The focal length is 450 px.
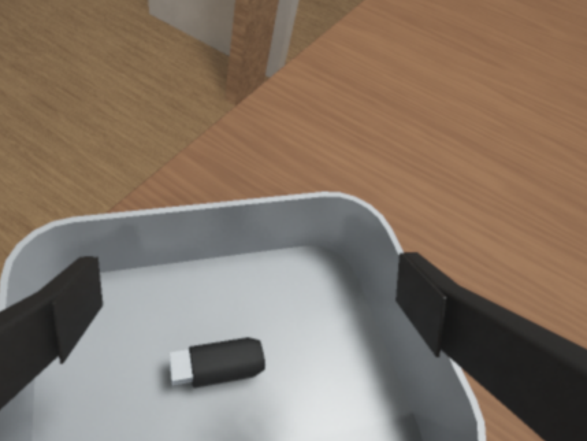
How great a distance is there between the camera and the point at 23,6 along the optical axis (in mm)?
1885

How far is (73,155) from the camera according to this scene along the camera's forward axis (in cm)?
145.0

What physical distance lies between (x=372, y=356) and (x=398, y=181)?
15.3cm

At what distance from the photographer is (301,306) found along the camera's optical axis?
278 millimetres

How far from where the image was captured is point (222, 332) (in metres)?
0.257

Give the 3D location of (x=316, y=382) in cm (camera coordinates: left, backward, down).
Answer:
(-1.2, -25.2, 9.0)

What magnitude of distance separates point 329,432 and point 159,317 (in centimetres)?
11.2

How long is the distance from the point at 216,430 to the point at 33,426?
0.293ft

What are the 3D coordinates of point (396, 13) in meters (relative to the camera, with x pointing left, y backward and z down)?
(-0.120, -0.536, -0.244)

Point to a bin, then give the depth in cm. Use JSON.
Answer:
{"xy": [230, 288], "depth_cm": 27.5}

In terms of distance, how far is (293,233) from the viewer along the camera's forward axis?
28.8 cm

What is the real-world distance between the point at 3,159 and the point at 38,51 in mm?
605

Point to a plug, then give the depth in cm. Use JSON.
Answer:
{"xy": [218, 362], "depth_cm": 23.0}

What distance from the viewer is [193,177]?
1.068 ft

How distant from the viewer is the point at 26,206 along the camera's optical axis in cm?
130.0

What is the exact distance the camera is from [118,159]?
4.856 ft
